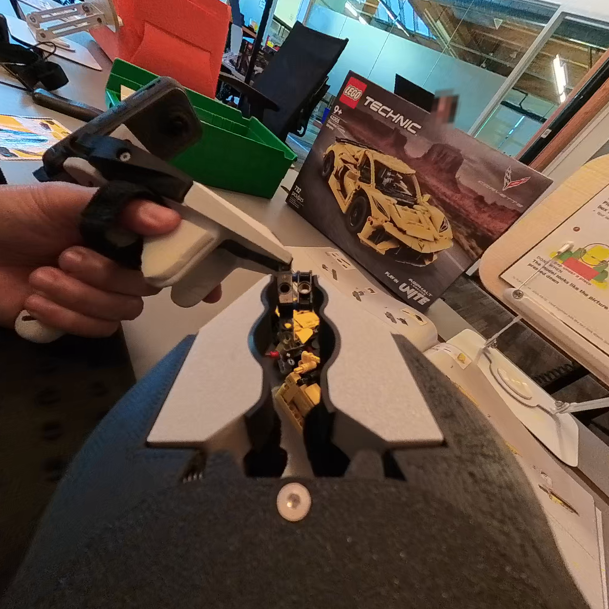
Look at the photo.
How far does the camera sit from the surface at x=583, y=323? 355 millimetres
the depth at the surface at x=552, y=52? 3074 millimetres
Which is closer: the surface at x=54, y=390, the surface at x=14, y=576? The surface at x=14, y=576
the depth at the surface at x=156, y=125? 208 millimetres
